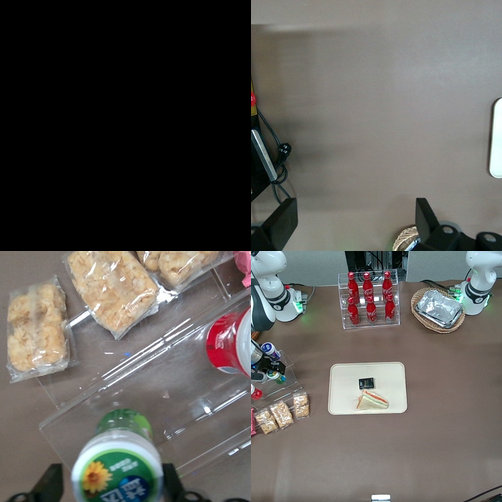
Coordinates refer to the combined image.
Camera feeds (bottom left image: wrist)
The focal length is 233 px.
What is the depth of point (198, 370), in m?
0.289
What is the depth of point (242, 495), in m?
0.241
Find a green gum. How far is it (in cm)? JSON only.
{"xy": [116, 484], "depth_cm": 13.7}
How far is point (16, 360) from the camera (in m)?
0.245
